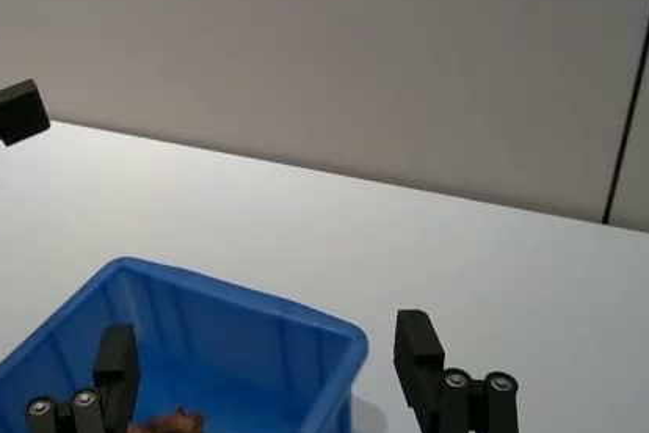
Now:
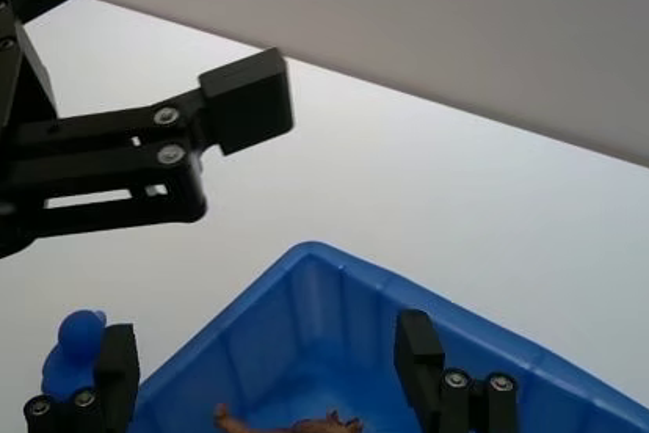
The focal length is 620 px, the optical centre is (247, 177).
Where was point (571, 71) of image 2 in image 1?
[327, 115]
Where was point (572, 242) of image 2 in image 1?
[337, 242]
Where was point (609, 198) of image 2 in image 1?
[363, 207]
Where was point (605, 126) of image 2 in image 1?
[358, 155]
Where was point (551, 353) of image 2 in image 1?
[294, 302]
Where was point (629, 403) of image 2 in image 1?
[342, 323]
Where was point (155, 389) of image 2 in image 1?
out of view
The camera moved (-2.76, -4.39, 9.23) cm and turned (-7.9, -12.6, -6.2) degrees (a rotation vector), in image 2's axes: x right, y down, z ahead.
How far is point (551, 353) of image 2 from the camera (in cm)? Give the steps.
In image 1: (294, 302)
Lens distortion: small
Without the rotation = (294, 302) rotated by (7.9, 12.6, 6.2) degrees = (424, 230)
Parallax in x = 424 − 551 = -127 px
Pixels from centre = 424 − 247 = 177 px
Depth = (focal length × move right − pixels from centre × move ahead) ÷ parallax = (620 × (-2.76) − 177 × 9.23) ÷ (-127) = (-1711.2 − 1633.71) ÷ (-127) = -3344.91 ÷ (-127) = 26.3 cm
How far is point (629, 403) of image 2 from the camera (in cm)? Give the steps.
In image 1: (342, 323)
Lens distortion: small
Without the rotation = (342, 323) rotated by (7.9, 12.6, 6.2) degrees = (472, 258)
Parallax in x = 472 − 629 = -157 px
Pixels from centre = 472 − 247 = 225 px
Depth = (focal length × move right − pixels from centre × move ahead) ÷ parallax = (620 × (-2.76) − 225 × 9.23) ÷ (-157) = (-1711.2 − 2076.75) ÷ (-157) = -3787.95 ÷ (-157) = 24.1 cm
